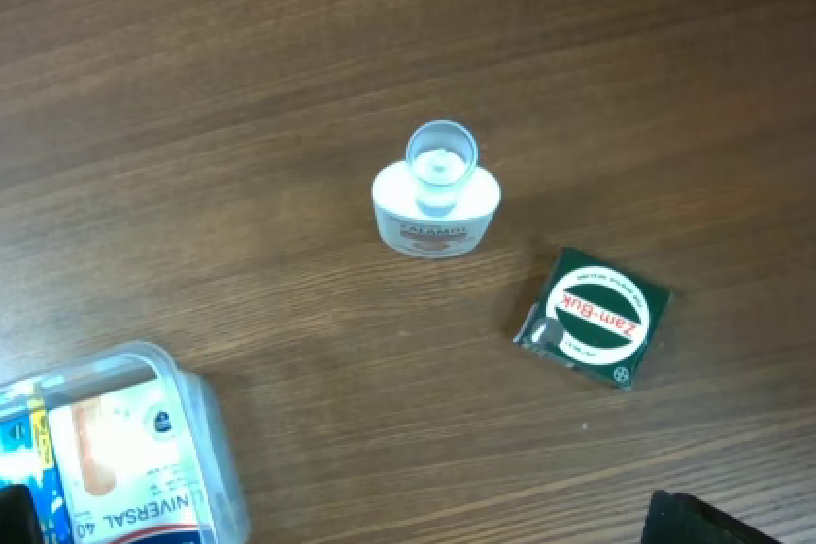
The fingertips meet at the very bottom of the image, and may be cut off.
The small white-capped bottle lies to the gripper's right.
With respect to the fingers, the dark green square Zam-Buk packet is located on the right.
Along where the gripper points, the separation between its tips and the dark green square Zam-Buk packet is 24.7 cm.
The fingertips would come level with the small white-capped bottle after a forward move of 20.6 cm.
